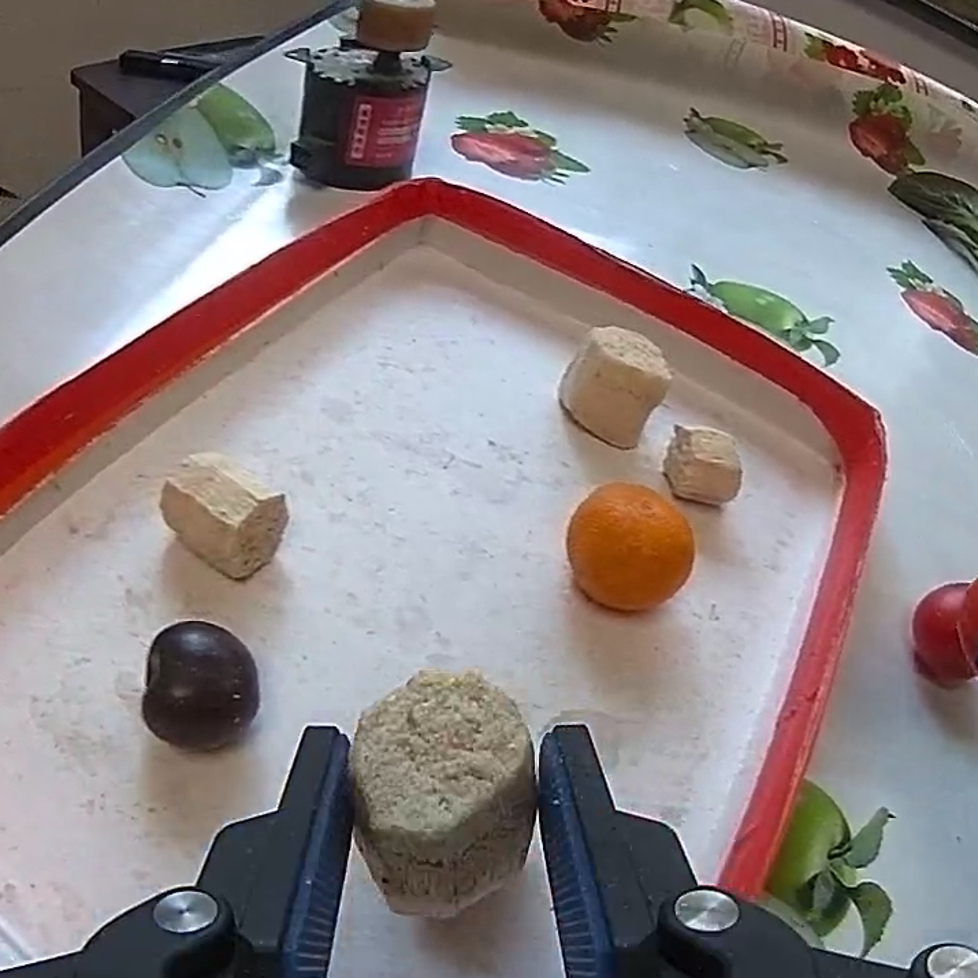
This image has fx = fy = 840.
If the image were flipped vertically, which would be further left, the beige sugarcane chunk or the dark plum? The dark plum
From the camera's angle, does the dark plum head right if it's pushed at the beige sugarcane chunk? Yes
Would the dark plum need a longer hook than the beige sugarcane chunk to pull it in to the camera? Yes
